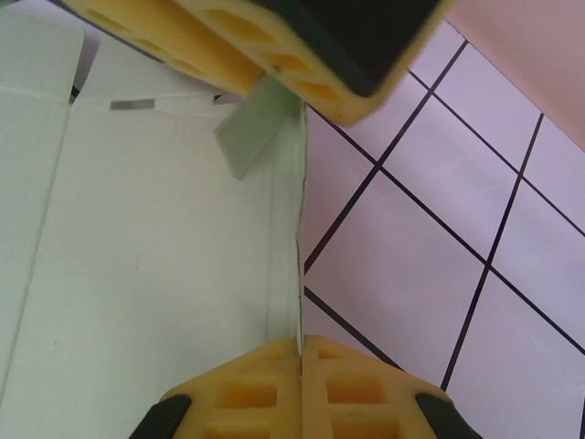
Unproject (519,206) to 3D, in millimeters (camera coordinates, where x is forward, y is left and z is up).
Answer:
(277, -176, 13)

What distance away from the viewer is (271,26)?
0.05 m

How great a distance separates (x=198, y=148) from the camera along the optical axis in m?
0.16

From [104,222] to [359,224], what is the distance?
0.437 ft

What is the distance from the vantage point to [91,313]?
0.445 ft

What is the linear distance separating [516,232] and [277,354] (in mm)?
250

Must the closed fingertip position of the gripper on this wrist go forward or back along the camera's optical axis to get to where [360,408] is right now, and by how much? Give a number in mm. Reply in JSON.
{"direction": "back", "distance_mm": 34}

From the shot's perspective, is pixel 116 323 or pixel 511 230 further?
pixel 511 230

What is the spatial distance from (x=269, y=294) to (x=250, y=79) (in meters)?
0.08

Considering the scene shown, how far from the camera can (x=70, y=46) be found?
171mm

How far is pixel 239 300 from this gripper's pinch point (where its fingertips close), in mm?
54

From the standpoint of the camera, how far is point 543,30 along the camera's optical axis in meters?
0.32

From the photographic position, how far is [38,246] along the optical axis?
139 mm

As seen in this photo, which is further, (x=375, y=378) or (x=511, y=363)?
(x=511, y=363)

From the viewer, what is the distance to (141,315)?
0.457 ft

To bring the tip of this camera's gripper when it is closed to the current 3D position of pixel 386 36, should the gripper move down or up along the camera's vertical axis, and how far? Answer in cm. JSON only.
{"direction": "up", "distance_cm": 6.2}

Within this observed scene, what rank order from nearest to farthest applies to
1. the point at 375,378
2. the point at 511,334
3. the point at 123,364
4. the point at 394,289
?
1. the point at 375,378
2. the point at 123,364
3. the point at 394,289
4. the point at 511,334

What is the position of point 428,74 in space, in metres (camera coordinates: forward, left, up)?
(0.292, -0.111, 0.121)

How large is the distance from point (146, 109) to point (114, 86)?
0.77 inches

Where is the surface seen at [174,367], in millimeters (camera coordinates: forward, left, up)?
(136, 45, -54)

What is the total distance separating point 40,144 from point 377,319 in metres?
0.18

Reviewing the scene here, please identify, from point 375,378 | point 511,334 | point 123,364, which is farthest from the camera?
point 511,334

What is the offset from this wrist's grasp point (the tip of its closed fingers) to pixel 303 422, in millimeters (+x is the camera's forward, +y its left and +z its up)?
(-37, 0, 3)

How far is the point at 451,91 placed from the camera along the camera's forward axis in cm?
29.6

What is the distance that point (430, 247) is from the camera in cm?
22.7

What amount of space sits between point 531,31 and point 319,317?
0.34 metres
